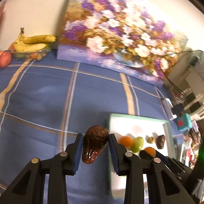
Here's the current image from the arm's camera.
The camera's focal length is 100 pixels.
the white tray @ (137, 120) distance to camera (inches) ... 12
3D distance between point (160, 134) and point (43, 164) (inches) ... 15
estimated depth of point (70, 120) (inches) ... 9
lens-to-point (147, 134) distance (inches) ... 11
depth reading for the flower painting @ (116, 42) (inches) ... 13
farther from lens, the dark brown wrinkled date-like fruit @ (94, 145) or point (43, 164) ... dark brown wrinkled date-like fruit @ (94, 145)
